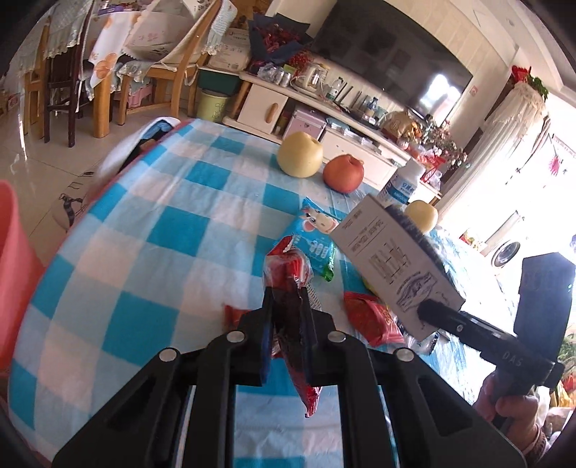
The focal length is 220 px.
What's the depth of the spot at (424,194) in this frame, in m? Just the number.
1.568
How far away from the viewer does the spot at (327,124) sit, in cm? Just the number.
129.6
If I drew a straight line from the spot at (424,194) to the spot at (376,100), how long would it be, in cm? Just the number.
85.5
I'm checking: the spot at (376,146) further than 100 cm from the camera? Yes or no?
yes
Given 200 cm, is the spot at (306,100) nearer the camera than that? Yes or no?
yes
